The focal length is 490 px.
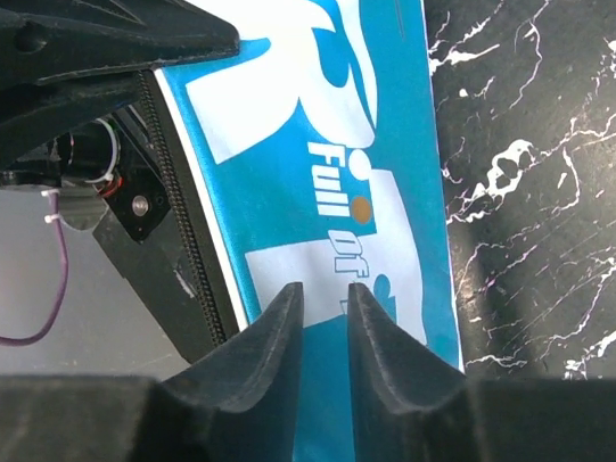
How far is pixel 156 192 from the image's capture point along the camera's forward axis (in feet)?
1.58

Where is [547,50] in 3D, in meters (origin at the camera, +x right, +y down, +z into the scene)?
(0.160, -0.121, 0.320)

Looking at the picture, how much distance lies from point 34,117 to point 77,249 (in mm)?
439

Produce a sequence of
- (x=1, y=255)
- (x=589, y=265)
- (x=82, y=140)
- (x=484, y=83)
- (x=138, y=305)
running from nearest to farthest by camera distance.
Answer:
(x=589, y=265) < (x=484, y=83) < (x=82, y=140) < (x=138, y=305) < (x=1, y=255)

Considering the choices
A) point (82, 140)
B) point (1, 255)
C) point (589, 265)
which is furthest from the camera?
point (1, 255)

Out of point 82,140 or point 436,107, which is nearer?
point 436,107

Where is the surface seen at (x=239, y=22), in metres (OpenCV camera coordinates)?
(-0.026, -0.080, 0.189)

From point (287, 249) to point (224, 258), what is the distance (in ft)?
0.08

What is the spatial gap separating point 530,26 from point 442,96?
0.07m

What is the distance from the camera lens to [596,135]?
0.31m

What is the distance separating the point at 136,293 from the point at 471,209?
343mm

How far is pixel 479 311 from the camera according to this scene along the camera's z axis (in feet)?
1.15

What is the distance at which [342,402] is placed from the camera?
166 millimetres

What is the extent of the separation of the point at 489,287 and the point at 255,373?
0.30m

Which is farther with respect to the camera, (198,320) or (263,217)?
(198,320)

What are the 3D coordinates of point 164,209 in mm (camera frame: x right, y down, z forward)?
(-138, -20, 482)

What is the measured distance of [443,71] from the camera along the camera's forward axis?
35.3 centimetres

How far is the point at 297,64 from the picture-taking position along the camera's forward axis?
0.642 feet

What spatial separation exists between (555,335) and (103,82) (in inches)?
12.35

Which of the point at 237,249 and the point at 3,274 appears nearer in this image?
the point at 237,249

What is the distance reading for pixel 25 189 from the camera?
0.43m

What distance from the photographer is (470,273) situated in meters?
0.35

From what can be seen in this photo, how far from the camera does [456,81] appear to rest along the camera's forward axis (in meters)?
0.35
